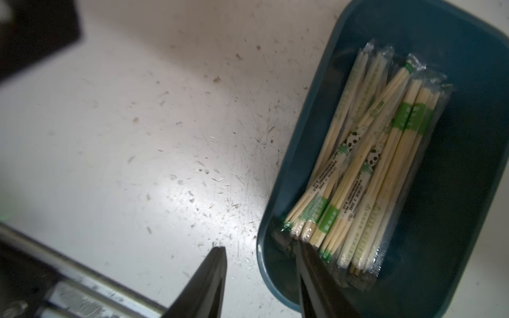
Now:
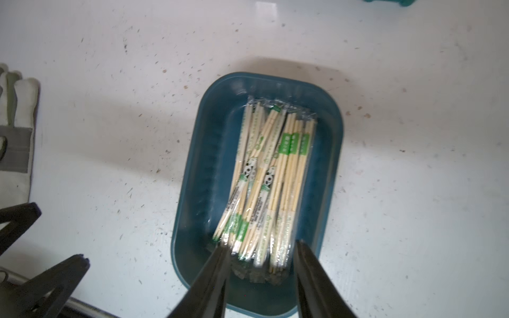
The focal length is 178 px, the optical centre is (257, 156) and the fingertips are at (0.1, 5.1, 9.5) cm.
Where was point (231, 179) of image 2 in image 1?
[321, 147]
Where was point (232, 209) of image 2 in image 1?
[320, 190]
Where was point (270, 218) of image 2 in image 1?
[369, 207]
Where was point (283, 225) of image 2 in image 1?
[381, 218]
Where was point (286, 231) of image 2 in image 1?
[381, 226]
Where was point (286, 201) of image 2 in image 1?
[390, 187]
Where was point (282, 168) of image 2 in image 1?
[393, 146]
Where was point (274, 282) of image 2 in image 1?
[360, 287]
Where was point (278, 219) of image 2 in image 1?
[375, 210]
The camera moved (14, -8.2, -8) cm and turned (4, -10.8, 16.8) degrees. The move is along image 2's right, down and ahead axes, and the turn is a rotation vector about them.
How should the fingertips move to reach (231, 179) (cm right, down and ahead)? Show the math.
Same point in image 1: (321, 147)
Lens distortion: small
With the camera's turn undone = (321, 147) rotated by (-4, 10.8, -16.8) degrees = (357, 134)
Parallax in x = 357 − 231 = 126 px
Pixels from centre = 357 − 257 = 100 px
Depth = (focal length × move right − pixels from centre × move ahead) ÷ parallax = (178 × 14 − 100 × (-8)) ÷ 126 = (2492 − (-800)) ÷ 126 = 3292 ÷ 126 = 26.1 cm
Right of the camera ≈ -3.9 cm
Down from the camera ≈ 3.1 cm
From the fingertips = (right, down, depth) − fingertips = (-3.9, 3.1, 26.1) − (0.1, 5.1, 9.5) = (-4.0, -2.0, 16.6) cm
Between the fingers? no
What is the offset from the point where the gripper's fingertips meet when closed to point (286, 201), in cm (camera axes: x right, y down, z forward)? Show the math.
Same point in image 1: (390, 187)
Lens distortion: small
With the camera's turn undone = (390, 187) rotated by (-4, 10.8, -16.8) degrees = (459, 153)
Parallax in x = 459 − 286 = 173 px
Pixels from centre = 459 − 257 = 202 px
Depth = (focal length × move right − pixels from centre × move ahead) ÷ parallax = (178 × 14 − 202 × (-8)) ÷ 173 = (2492 − (-1616)) ÷ 173 = 4108 ÷ 173 = 23.7 cm
Right of the camera ≈ 3.8 cm
Down from the camera ≈ 5.5 cm
From the fingertips = (right, down, depth) − fingertips = (3.8, 5.5, 23.7) − (0.1, 5.1, 9.5) = (3.7, 0.4, 14.2) cm
Between the fingers? no
